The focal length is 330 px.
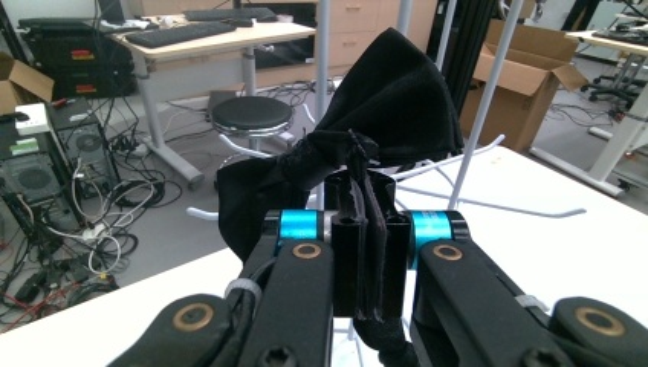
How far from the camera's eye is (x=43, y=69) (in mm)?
2056

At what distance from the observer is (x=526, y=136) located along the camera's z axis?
79.34 inches

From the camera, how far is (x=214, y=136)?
6.588 ft

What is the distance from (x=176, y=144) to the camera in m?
1.90

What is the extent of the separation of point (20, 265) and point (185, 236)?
0.54m

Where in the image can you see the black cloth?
(382, 98)

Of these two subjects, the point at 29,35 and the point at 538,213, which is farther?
the point at 29,35

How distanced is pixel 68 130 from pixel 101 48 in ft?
3.90

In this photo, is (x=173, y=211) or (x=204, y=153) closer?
(x=173, y=211)

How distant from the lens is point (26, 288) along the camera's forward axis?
108.2 cm

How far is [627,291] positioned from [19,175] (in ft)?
5.09

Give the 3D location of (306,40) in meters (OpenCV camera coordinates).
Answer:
(-0.151, -1.207, 2.790)

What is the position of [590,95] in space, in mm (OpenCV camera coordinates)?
(2635, -872, 3253)

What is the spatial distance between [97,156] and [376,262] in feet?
5.34

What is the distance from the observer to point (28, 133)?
3.802 ft

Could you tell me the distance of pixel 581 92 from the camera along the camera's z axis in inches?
133.01

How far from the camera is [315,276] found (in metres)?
0.07

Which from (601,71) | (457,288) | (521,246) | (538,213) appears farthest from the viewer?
(601,71)
